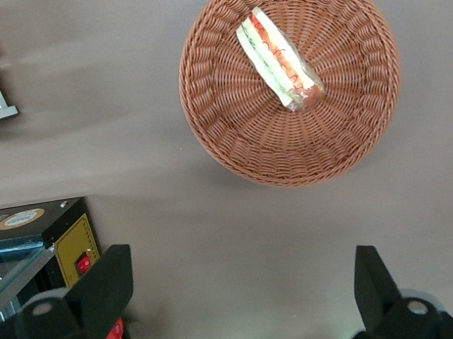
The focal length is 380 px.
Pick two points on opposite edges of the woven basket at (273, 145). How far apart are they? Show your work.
Actual size ≈ 28.9 cm
Edge pixels: (180, 76), (398, 76)
Size in pixels = 398 - 180 = 218 px
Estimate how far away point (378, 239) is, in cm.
62.5
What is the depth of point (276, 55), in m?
0.456
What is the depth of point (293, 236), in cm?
62.2
